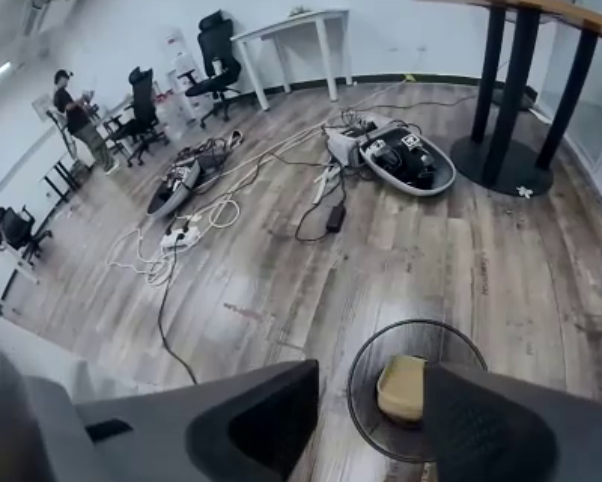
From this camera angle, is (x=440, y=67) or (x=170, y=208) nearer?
(x=170, y=208)

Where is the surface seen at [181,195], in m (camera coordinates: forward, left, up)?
(1.374, 0.722, 0.271)

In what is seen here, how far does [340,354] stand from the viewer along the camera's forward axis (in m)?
0.591

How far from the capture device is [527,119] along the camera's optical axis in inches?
39.30

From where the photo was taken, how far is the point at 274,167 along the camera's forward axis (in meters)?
1.336

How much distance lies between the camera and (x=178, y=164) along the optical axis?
149.9 centimetres

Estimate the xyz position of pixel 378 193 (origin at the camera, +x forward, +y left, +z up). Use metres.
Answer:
(0.934, -0.325, 0.210)

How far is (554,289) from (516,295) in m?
0.155

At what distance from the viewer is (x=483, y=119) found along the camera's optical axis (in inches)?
33.38

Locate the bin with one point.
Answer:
(361, 405)

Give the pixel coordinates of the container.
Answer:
(404, 389)

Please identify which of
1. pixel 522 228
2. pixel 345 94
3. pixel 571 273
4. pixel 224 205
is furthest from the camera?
pixel 345 94

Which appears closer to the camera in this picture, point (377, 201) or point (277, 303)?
point (277, 303)

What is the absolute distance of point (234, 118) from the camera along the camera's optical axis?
91.38 inches

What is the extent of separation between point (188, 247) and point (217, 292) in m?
0.369

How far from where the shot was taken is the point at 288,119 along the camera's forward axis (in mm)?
1803

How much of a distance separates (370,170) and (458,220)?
0.494 m

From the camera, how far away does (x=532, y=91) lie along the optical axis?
1.116m

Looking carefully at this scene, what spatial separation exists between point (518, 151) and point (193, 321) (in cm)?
175.1
